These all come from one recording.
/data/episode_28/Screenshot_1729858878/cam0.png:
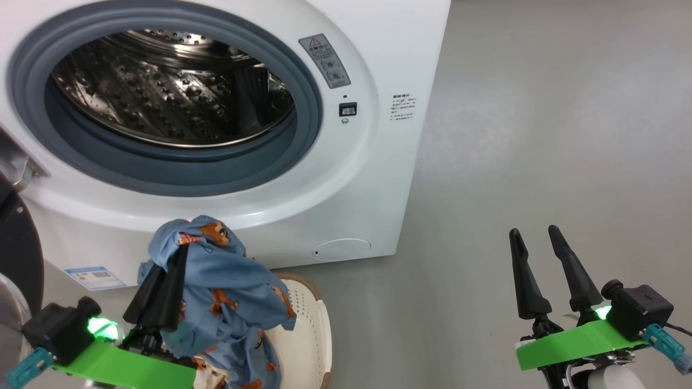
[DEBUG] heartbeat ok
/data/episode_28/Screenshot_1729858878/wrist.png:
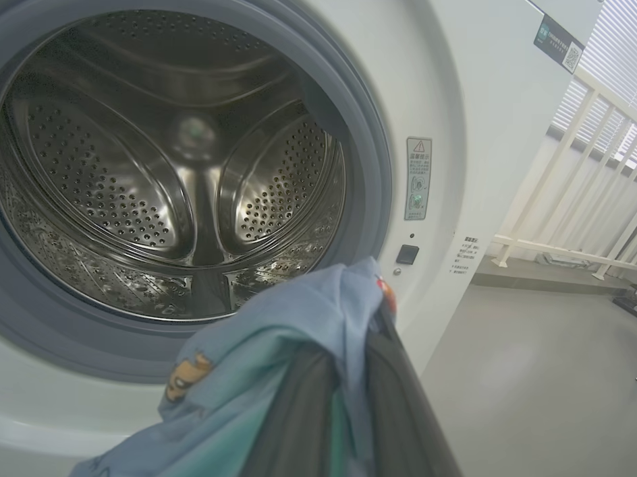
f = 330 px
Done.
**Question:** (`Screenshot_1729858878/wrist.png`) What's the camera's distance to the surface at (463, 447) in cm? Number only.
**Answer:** 66

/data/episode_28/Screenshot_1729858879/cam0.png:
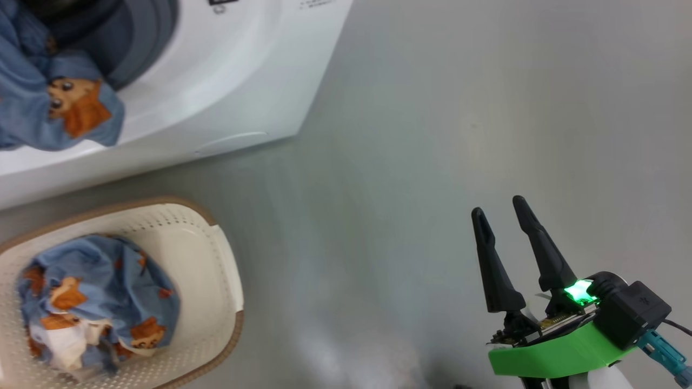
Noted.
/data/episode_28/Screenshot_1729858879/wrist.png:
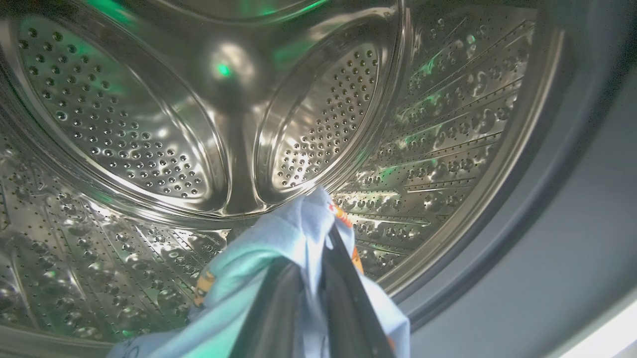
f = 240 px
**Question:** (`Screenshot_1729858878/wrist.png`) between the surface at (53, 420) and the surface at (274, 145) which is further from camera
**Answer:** surface at (274, 145)

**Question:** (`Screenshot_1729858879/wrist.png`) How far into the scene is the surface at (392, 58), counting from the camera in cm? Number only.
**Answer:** 28

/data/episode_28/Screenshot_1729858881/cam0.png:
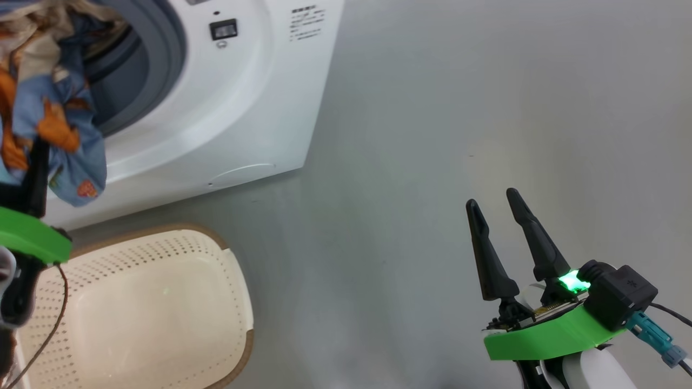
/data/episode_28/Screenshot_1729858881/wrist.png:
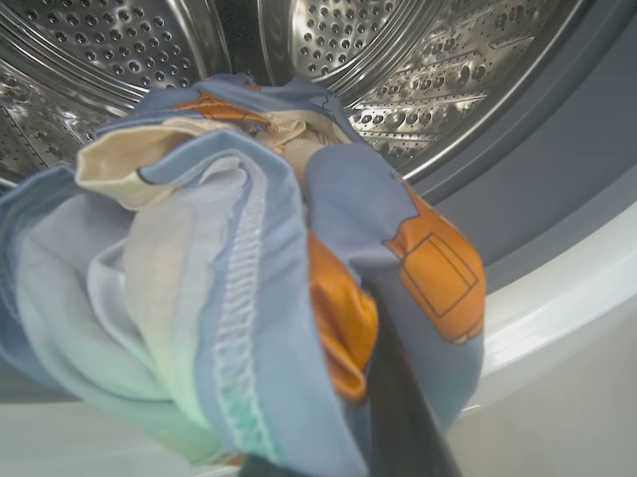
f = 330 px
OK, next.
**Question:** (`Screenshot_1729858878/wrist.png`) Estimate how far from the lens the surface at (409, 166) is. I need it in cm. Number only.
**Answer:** 27

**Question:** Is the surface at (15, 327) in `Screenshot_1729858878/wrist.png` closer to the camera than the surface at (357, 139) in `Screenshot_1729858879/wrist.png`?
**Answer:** Yes

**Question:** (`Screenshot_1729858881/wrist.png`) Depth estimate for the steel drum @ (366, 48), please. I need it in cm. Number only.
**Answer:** 33

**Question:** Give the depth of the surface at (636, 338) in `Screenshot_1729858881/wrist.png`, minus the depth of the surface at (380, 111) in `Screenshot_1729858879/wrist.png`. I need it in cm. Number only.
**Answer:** -15

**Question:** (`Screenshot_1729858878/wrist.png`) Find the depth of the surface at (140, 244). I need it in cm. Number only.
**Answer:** 55

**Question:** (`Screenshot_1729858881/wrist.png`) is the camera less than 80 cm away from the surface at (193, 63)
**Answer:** Yes

